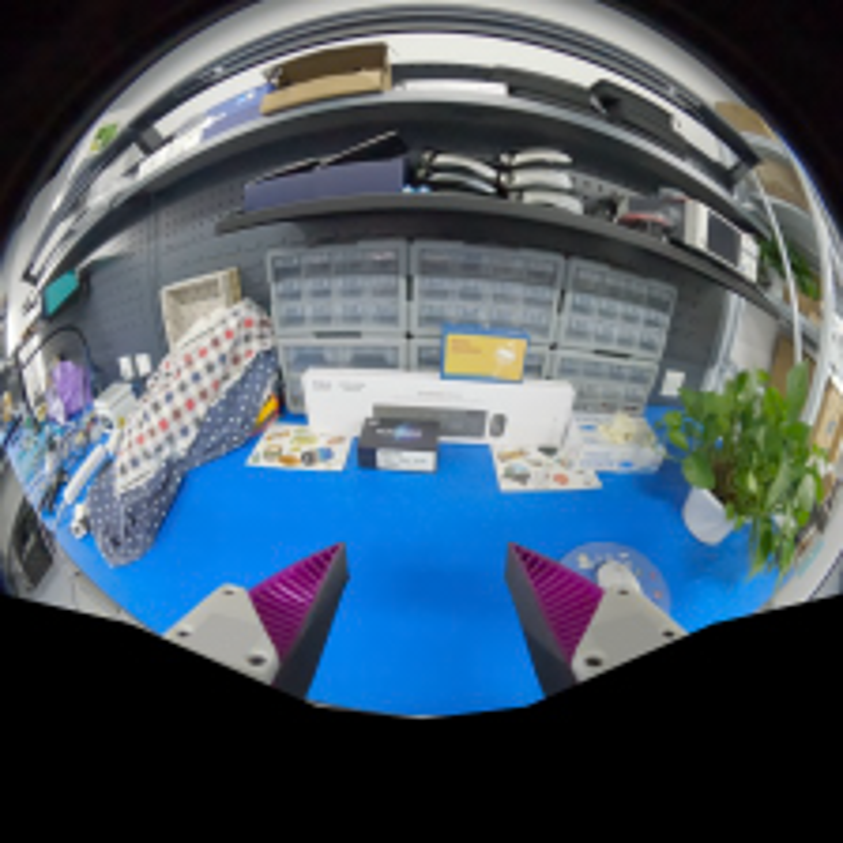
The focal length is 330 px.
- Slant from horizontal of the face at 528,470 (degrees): 1
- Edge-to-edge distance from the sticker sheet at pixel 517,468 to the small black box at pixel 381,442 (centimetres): 11.4
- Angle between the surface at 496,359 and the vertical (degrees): 1
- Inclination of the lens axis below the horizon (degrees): 33
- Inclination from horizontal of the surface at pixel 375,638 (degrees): 0
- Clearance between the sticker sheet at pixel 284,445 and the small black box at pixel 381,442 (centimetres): 3.9
